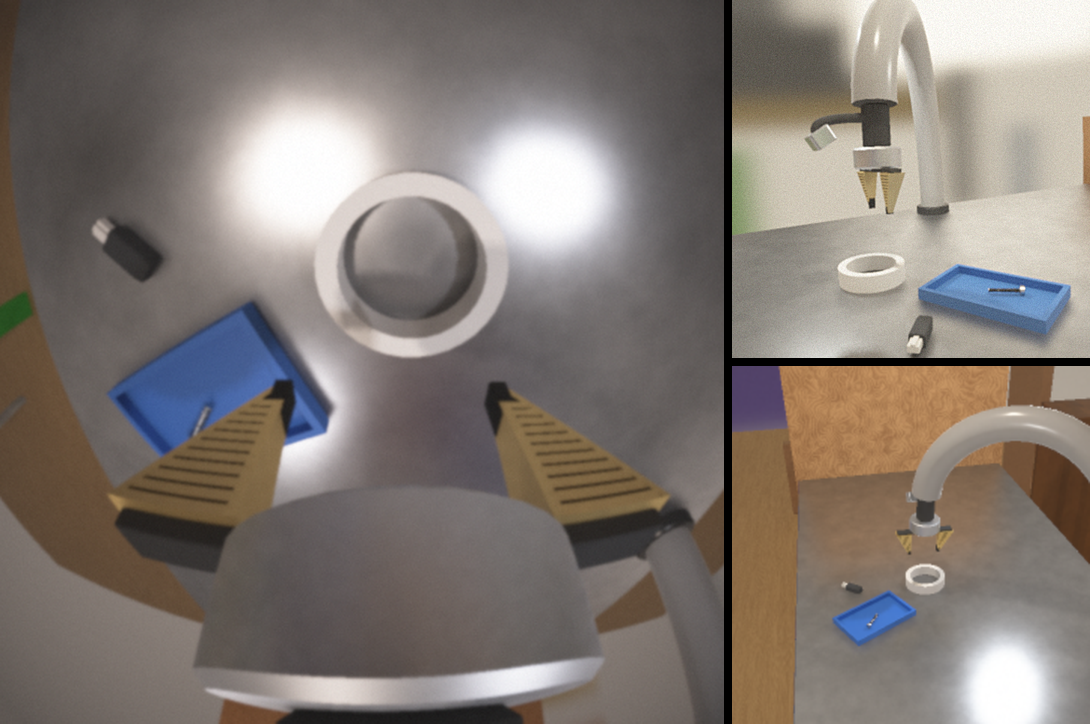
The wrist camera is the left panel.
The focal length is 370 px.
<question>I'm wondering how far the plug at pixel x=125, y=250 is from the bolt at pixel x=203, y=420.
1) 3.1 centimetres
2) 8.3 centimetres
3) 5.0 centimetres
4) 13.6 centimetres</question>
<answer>4</answer>
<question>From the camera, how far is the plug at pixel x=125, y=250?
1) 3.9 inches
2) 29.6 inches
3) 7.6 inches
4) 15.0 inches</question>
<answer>3</answer>
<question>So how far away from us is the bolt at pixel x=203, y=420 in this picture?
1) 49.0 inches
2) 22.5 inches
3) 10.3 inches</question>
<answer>3</answer>
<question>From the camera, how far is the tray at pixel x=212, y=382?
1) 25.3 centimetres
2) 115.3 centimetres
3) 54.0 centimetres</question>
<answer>1</answer>
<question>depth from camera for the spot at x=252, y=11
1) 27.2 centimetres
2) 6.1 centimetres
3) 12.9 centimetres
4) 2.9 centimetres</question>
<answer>3</answer>
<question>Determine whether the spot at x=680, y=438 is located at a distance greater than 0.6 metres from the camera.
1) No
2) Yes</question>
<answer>1</answer>
